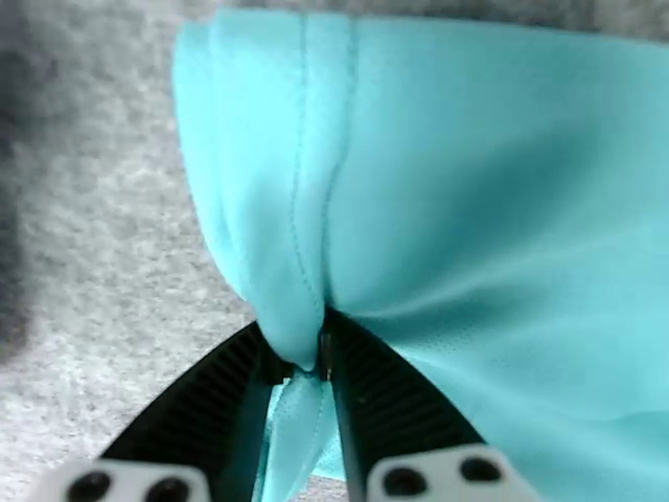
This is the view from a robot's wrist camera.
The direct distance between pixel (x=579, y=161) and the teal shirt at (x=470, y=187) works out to 1.7 centimetres.
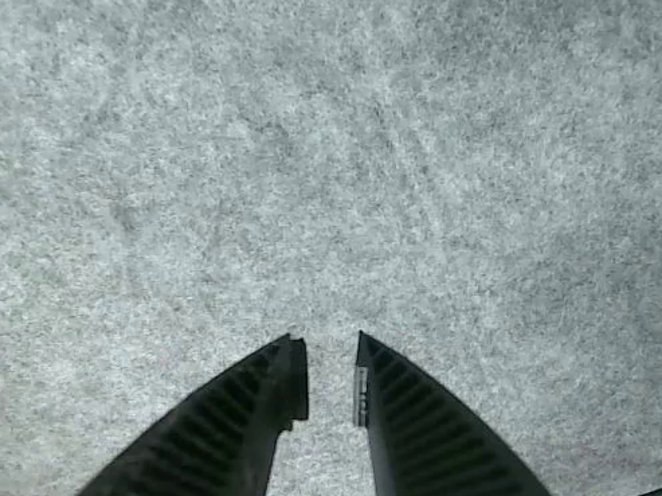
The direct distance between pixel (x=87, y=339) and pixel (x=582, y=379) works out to 17.9 centimetres.
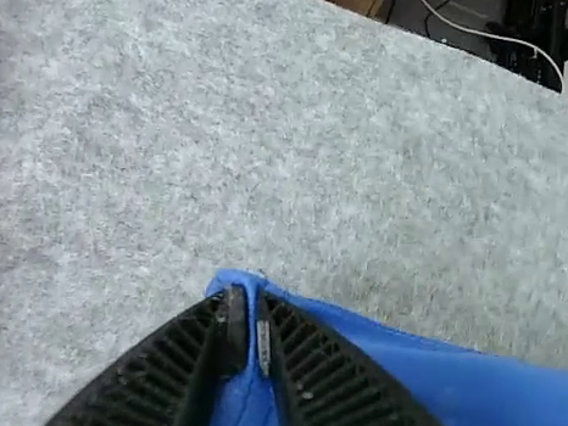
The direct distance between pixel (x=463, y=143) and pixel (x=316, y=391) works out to 20.9 centimetres.
